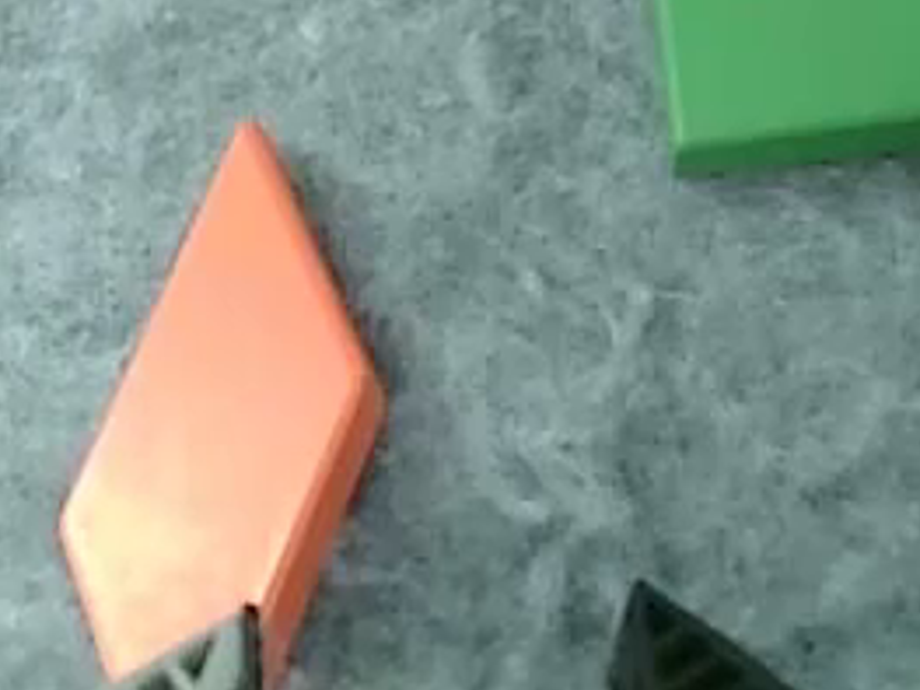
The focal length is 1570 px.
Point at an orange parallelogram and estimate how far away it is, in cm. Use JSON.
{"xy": [229, 429], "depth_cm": 14.3}
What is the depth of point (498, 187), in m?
0.15
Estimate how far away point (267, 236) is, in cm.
14.8
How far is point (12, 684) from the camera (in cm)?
14.9
